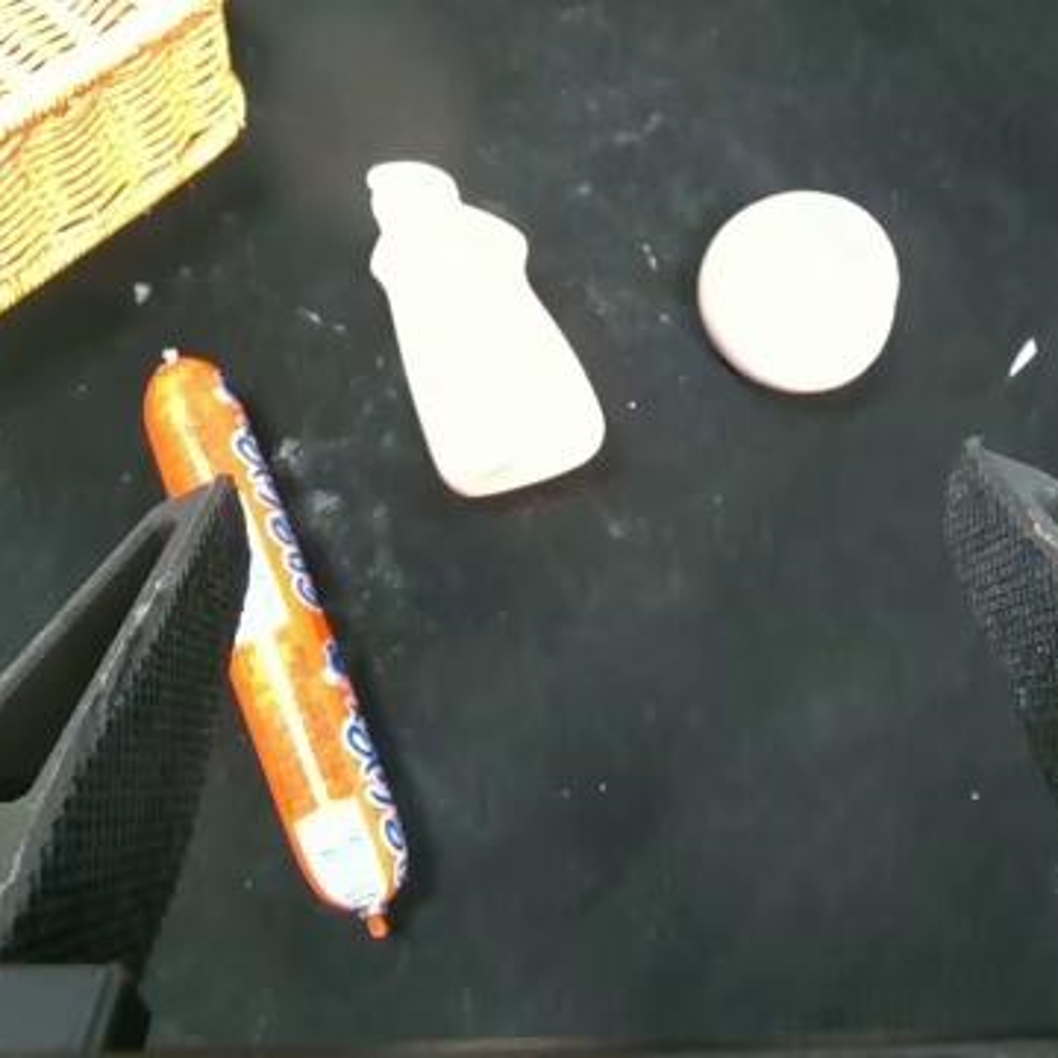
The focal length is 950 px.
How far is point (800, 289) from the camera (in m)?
0.317
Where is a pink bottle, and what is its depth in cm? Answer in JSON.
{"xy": [477, 371], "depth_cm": 29.2}
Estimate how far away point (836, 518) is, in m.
0.322
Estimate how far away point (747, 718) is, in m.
0.293
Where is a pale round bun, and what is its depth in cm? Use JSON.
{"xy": [800, 289], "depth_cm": 31.7}
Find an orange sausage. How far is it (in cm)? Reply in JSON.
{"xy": [271, 662], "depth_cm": 25.3}
